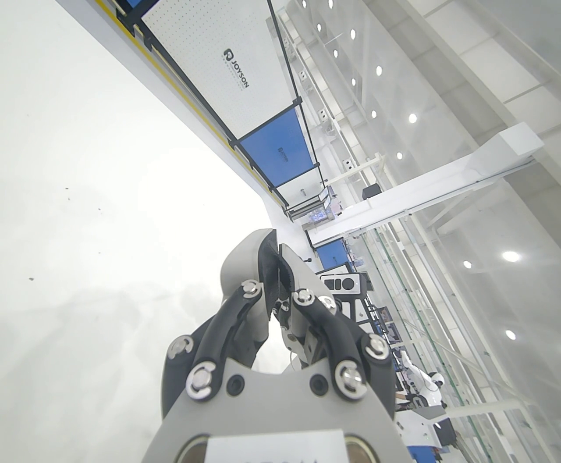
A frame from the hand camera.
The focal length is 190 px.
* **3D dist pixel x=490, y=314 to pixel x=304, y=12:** 7.45 m
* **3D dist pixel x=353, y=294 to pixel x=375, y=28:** 5.52 m
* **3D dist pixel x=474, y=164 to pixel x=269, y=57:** 2.80 m
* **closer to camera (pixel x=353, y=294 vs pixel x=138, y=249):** pixel x=138, y=249
